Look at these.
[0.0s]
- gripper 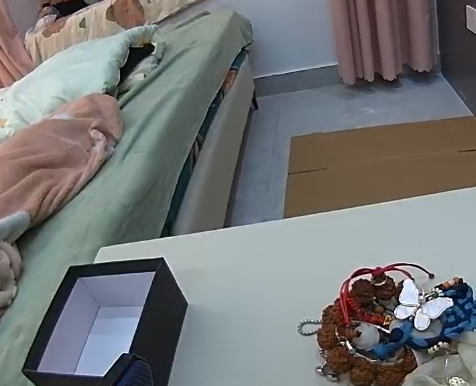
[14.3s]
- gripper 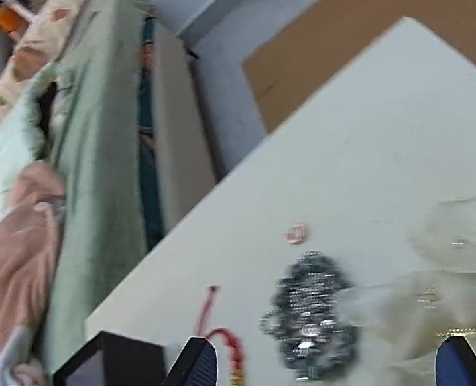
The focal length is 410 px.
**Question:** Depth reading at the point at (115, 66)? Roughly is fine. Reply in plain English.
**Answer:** Roughly 99cm.

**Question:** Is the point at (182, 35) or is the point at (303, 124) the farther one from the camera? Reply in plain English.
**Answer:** It's the point at (182, 35).

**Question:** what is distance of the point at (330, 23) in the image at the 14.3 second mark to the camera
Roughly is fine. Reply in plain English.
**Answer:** It's about 113cm away.

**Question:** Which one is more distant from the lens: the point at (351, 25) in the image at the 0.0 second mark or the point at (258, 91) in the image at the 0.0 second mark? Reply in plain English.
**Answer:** The point at (258, 91) in the image at the 0.0 second mark is deeper.

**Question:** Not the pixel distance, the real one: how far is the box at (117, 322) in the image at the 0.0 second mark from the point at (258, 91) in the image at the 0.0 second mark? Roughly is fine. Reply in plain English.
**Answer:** Around 166cm.

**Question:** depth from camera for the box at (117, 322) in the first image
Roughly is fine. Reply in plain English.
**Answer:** I'd say 37cm.

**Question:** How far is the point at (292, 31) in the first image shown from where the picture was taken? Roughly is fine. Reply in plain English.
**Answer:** About 172cm.

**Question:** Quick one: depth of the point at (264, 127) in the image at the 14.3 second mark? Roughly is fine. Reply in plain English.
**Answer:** The point at (264, 127) in the image at the 14.3 second mark sits about 113cm away.

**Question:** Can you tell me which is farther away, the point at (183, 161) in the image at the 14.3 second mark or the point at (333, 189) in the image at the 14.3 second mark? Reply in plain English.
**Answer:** Looks like the point at (183, 161) in the image at the 14.3 second mark.

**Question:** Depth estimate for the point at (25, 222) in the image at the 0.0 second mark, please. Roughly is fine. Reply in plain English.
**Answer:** Its depth is about 53cm.

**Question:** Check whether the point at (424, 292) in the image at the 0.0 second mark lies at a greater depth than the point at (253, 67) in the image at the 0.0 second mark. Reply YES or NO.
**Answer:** NO.

